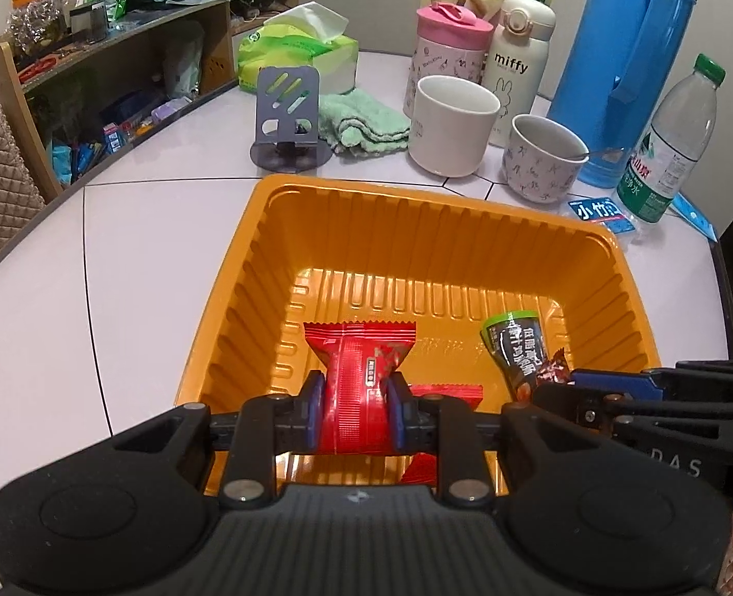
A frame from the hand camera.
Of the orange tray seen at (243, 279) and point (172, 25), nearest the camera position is the orange tray seen at (243, 279).
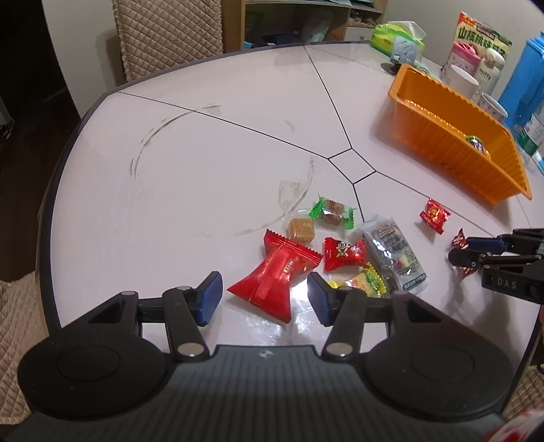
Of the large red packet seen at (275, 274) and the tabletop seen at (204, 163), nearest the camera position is the large red packet.
